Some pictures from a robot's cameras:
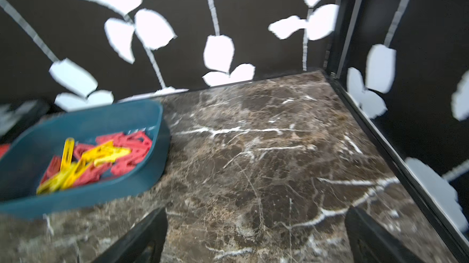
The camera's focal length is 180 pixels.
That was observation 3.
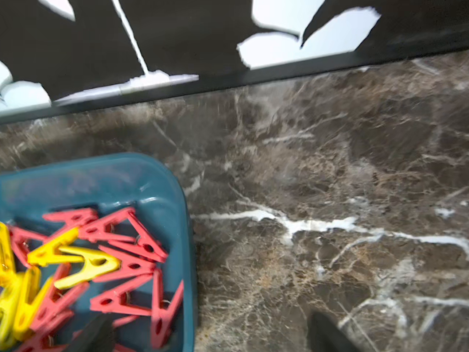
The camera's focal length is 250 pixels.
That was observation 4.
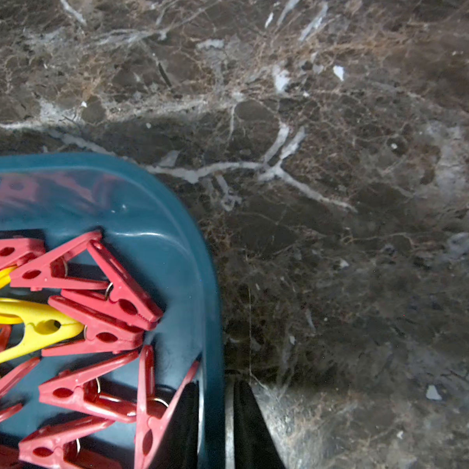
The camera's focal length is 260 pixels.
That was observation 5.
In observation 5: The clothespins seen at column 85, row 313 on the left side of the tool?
yes
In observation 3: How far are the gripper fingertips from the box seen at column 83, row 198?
0.309 m, roughly.
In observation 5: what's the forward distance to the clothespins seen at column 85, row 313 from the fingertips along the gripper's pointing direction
Something like 0.043 m.
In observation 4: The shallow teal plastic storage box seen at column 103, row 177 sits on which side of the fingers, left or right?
Pretty sure it's left.
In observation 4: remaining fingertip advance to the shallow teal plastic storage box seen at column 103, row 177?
0.134 m forward.
